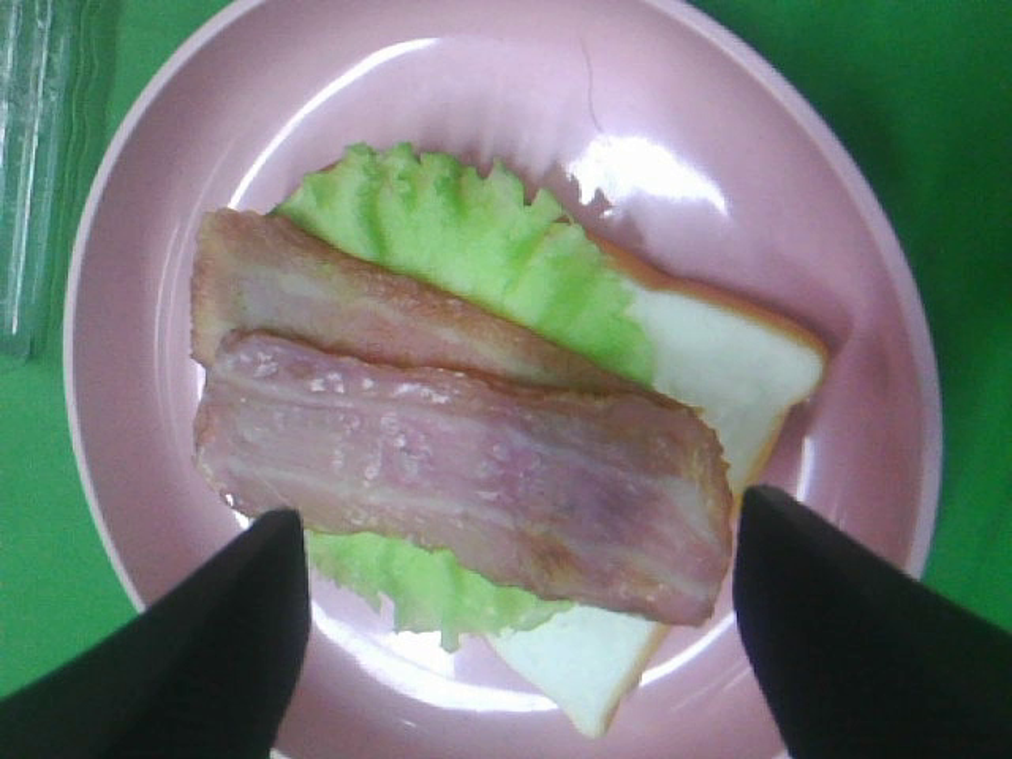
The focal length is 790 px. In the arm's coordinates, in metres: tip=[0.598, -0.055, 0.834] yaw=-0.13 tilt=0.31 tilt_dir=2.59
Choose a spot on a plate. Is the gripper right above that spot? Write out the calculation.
Plate: at (634, 109)
Spot straight below the gripper: (591, 487)
Error right in the picture: about 0.000 m
Error up in the picture: about 0.076 m
Picture right, in the arm's axes = (cos(yaw), sin(yaw)) = (cos(-0.13), sin(-0.13)) = (0.992, -0.130)
Picture up, in the arm's axes = (-sin(yaw), cos(yaw)) = (0.130, 0.992)
Move = error right * picture right + error up * picture up = 0.000 * (0.992, -0.130) + 0.076 * (0.130, 0.992) = (0.010, 0.075) m
Goal = tip + move = (0.598, -0.055) + (0.010, 0.075) = (0.608, 0.020) m
Length of the move = sqrt(0.010^2 + 0.075^2) = 0.076 m
Lined up (within 0.02 m)? 0.076 >= 0.02, so no
